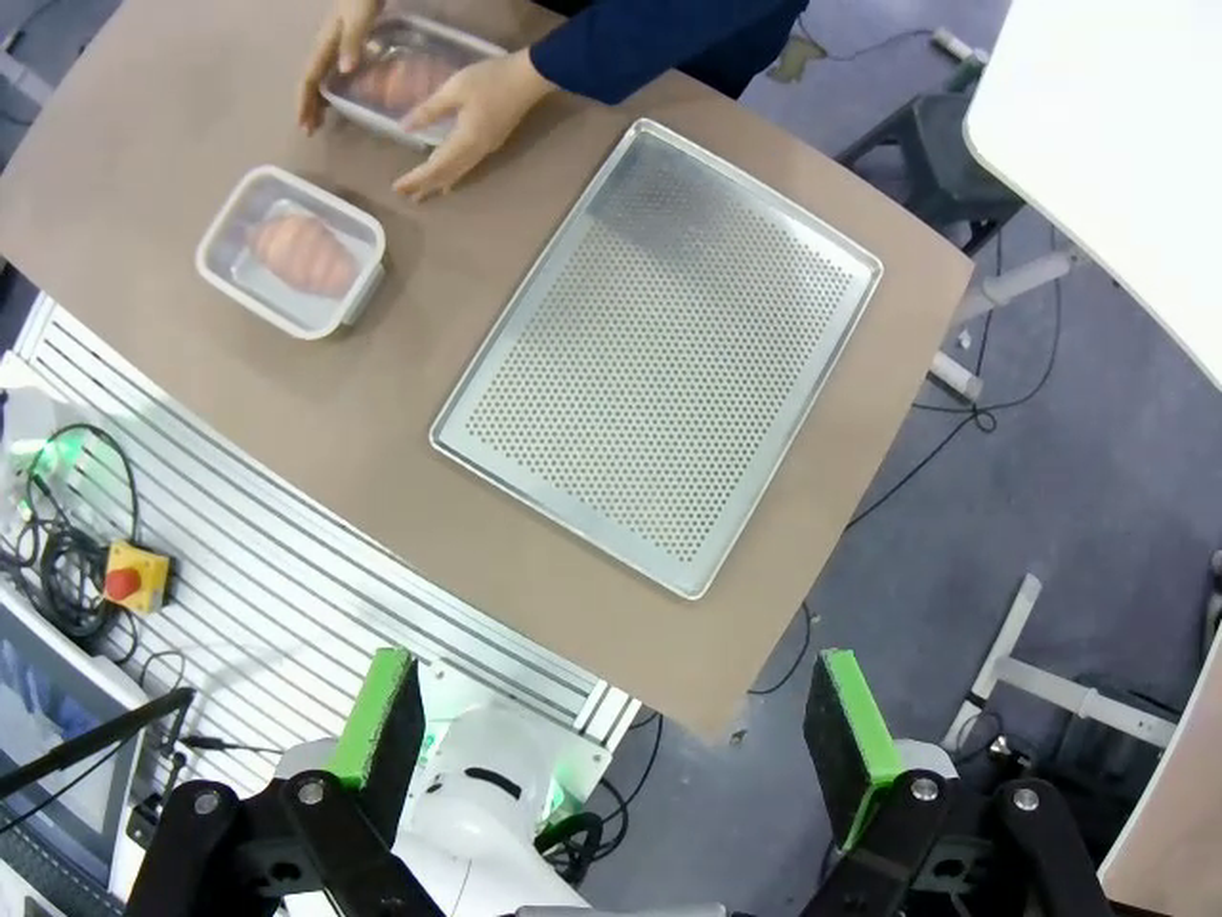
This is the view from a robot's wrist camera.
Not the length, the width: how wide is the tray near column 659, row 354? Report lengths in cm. The true width of the tray near column 659, row 354 is 31.1cm.
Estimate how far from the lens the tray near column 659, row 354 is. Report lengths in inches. From the lens, the tray near column 659, row 354 is about 26.4in away.
